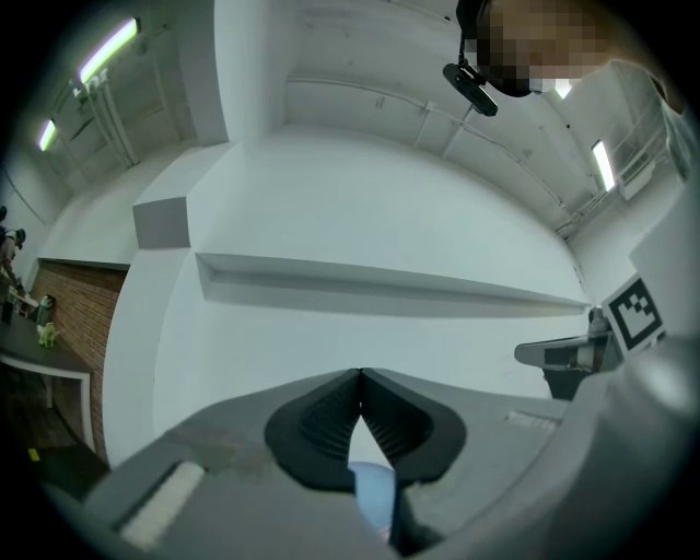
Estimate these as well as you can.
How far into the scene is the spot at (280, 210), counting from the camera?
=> 654 millimeters
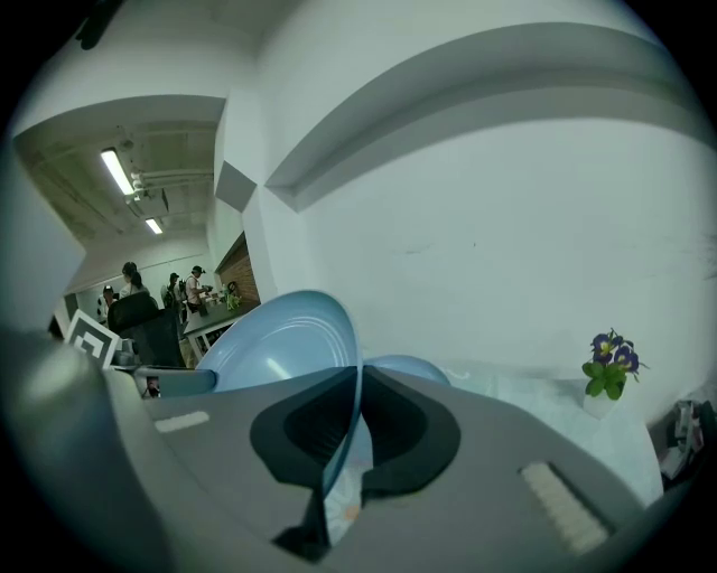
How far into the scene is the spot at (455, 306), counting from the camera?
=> 431 millimeters
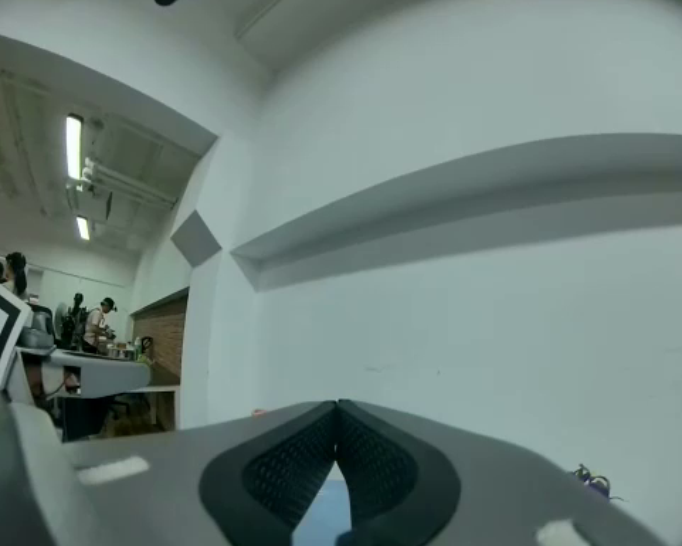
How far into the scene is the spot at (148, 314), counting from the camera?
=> 2524 millimeters
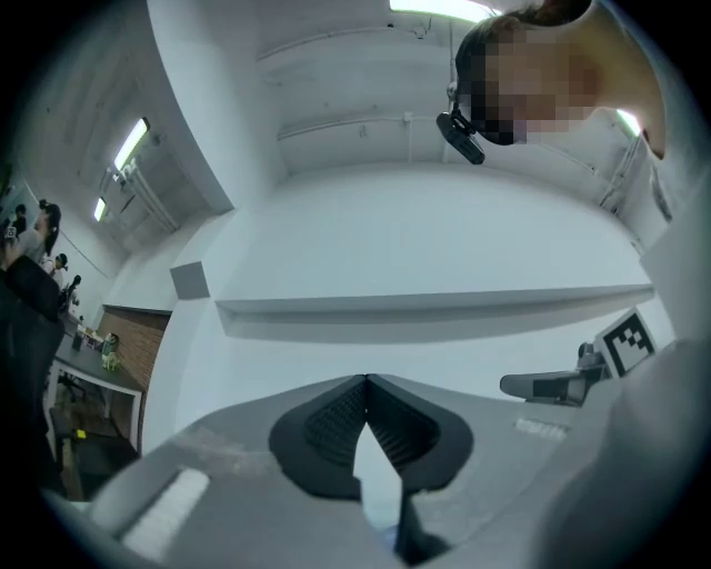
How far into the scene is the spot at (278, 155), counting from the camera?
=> 1331 millimeters
